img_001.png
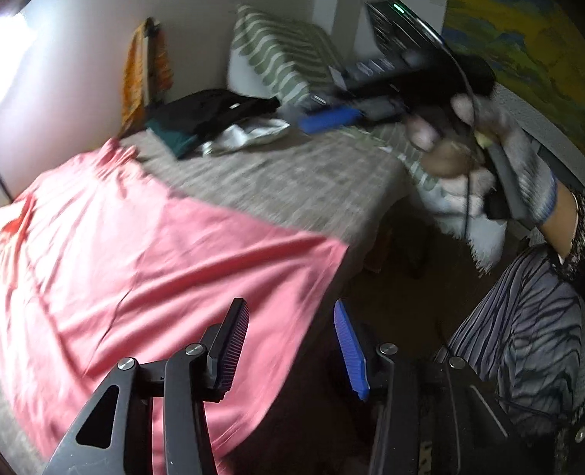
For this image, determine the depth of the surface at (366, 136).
23.5 inches

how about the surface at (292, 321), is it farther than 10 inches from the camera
nope

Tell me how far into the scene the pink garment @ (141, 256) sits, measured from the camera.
8.1 inches

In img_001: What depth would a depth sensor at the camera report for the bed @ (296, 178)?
14.4 inches

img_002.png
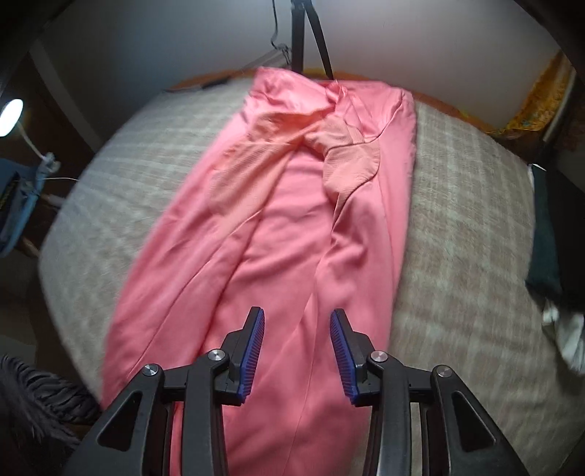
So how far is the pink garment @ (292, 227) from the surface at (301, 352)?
3.8 inches

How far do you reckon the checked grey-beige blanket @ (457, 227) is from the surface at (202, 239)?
9.1 inches

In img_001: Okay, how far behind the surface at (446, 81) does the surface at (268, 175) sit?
9.3 inches

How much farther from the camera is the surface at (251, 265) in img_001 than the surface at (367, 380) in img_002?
5.8 inches

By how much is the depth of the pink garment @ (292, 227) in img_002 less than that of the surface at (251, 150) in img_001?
9.4 inches

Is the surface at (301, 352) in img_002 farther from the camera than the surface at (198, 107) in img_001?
nope

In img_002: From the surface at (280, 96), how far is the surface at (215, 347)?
12.2 inches

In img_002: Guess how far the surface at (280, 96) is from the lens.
10.2 inches

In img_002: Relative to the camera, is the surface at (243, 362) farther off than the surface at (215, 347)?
nope

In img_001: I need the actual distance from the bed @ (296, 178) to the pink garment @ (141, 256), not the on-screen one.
9.9 inches

